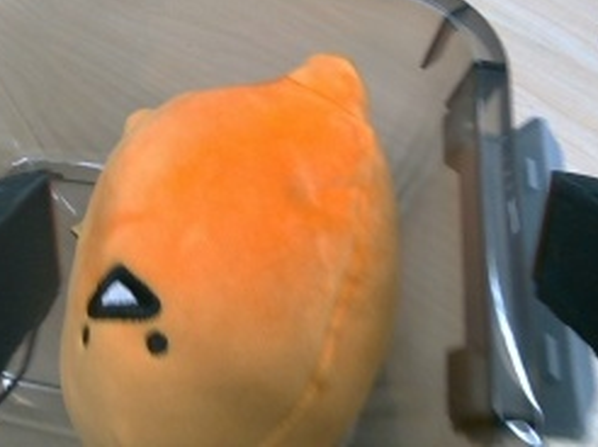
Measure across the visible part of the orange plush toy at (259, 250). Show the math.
Physical size ≈ 9.7 cm
Edges: (76, 250), (397, 250)
Size in pixels = 397 - 76 = 321 px
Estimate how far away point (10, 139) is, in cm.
29.7
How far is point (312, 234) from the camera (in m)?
0.150
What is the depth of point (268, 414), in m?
0.137
